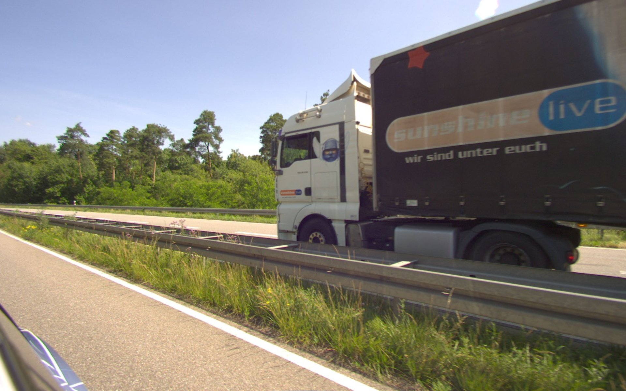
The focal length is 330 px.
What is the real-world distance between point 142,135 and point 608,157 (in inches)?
3106

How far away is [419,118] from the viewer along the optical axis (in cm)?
550

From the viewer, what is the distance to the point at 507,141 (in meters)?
4.55

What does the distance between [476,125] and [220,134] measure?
187 ft

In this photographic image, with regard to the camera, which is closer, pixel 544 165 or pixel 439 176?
pixel 544 165

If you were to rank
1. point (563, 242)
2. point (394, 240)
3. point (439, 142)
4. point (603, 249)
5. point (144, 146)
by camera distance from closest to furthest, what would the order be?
point (603, 249) < point (563, 242) < point (439, 142) < point (394, 240) < point (144, 146)

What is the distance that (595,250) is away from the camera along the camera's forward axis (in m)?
4.02

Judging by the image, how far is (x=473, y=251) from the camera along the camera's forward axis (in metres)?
5.09

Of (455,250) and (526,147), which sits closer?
(526,147)

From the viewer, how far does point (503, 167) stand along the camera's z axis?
180 inches

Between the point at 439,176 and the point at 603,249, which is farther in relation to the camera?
the point at 439,176

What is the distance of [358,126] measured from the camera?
6.76 meters

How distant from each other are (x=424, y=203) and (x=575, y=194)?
1.97 metres

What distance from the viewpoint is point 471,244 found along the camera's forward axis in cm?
516

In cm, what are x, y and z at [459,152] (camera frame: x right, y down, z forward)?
(234, -63, 504)

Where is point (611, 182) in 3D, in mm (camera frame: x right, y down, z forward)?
(3627, -142, 3890)

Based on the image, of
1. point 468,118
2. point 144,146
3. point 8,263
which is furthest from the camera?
point 144,146

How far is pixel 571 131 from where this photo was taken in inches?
162

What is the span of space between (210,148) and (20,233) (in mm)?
42073

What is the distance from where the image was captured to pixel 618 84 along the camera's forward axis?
3.82 metres

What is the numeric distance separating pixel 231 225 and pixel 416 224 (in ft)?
46.3

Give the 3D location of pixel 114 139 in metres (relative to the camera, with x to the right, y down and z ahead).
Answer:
(-46.17, -12.80, 77.46)

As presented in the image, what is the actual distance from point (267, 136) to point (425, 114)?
48.2 m
